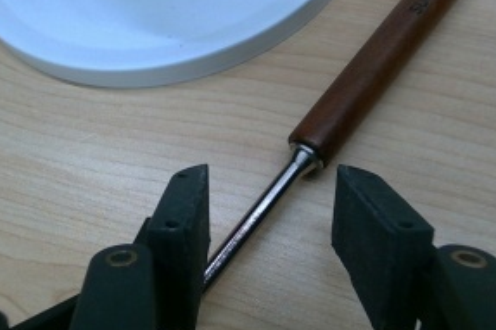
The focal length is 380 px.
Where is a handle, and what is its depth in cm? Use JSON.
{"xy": [324, 130], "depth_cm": 12.8}
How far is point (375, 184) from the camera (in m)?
0.09
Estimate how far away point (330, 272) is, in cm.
12.6
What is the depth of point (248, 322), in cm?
12.3
